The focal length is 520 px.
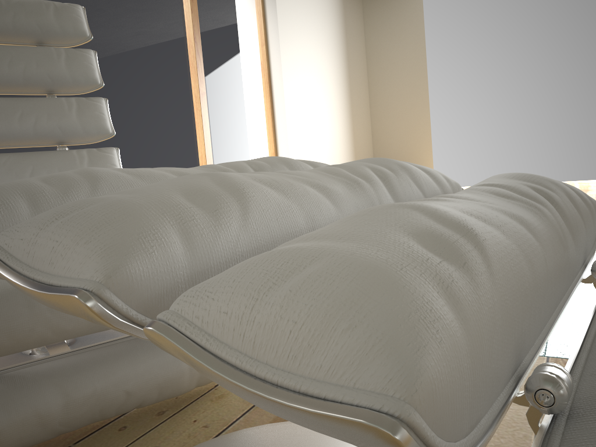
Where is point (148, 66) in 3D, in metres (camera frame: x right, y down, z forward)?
(-0.97, -0.92, 3.35)

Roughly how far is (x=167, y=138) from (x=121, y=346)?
2.75 meters

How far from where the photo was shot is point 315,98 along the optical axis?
5103 mm

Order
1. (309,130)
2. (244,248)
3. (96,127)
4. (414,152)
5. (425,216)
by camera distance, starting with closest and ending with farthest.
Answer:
1. (425,216)
2. (244,248)
3. (96,127)
4. (309,130)
5. (414,152)

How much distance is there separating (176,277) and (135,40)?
10.9 ft

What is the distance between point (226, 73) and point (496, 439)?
3725mm

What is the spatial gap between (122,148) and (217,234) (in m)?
3.03

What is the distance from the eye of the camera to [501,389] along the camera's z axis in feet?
0.81

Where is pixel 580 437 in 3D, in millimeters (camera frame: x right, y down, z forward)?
(128, 104, 234)

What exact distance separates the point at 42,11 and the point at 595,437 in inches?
64.8

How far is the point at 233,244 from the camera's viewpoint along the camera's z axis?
0.33 metres

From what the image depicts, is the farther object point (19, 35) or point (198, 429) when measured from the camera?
point (19, 35)

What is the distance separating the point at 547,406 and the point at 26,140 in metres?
1.43

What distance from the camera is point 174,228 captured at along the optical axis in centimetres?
30

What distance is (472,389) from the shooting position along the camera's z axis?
0.67ft

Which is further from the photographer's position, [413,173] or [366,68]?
[366,68]

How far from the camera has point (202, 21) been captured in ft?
12.6

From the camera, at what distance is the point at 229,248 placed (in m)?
0.32

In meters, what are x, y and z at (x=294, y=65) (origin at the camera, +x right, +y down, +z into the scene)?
(-0.03, -1.32, 4.76)

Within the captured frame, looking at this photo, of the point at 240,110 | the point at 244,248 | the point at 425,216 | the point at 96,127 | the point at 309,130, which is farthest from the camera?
the point at 309,130

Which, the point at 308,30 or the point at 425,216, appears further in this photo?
the point at 308,30

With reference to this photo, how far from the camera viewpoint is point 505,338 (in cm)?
25

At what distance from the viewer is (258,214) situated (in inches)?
14.0
